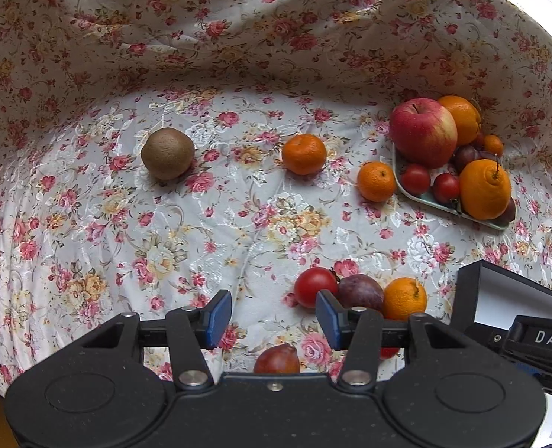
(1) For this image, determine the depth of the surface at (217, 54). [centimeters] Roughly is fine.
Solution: Close to 30 cm.
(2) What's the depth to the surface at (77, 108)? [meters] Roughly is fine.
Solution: I'd say 0.32 m.
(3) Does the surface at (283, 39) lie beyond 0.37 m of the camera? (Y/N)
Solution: N
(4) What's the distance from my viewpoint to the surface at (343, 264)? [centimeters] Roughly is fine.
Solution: Approximately 25 cm.
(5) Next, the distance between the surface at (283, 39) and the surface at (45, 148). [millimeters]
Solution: About 361 mm, straight-line.
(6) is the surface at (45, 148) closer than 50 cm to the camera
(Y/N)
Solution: Y
